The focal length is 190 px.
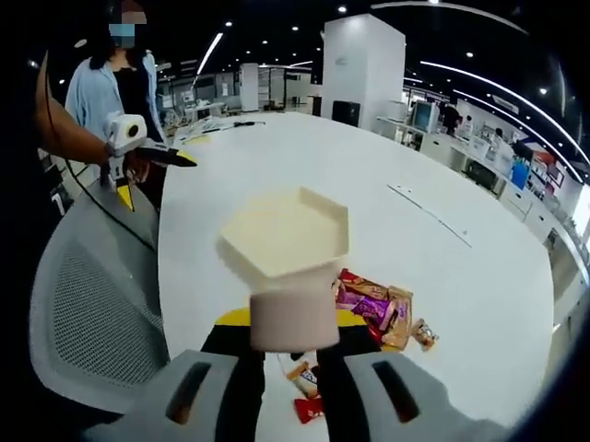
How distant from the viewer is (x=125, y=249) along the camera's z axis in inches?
9.24

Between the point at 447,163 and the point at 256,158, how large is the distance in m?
2.29

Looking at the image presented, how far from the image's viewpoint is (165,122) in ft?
16.00

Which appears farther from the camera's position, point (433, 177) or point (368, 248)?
point (433, 177)

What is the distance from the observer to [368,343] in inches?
2.53

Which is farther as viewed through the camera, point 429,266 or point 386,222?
point 386,222

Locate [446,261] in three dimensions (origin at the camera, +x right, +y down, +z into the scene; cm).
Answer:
(29.4, 7.1, 28.0)

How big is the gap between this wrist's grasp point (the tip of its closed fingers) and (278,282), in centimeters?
13.5

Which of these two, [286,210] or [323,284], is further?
[286,210]

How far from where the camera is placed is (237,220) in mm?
332

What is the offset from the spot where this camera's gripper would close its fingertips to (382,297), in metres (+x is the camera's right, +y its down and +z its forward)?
(0.106, 0.042, 0.095)

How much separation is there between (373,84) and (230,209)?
10.160 ft

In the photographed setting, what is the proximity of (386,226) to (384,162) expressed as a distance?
42.1 centimetres

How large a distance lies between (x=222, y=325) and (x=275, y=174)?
1.578 ft

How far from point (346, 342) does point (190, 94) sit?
282.51 inches

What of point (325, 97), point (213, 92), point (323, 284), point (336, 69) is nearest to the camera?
point (323, 284)

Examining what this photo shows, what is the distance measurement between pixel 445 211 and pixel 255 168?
1.846 feet

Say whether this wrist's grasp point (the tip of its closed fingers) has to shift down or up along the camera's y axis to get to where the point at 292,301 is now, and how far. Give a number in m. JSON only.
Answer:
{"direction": "up", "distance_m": 0.031}

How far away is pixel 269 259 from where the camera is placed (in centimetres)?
28.4

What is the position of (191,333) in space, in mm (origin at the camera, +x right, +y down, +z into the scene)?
(-124, 135, 187)

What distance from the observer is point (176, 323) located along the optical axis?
0.19m

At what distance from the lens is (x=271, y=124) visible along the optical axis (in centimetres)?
114.8

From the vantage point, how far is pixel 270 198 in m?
0.39

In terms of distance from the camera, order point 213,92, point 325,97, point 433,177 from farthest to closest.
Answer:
point 213,92 > point 325,97 > point 433,177

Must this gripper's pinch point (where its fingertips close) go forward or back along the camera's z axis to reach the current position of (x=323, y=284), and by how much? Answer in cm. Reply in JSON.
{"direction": "forward", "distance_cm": 12.8}

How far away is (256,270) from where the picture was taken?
272 millimetres

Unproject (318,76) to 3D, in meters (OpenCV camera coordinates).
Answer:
(0.498, -2.803, 2.917)
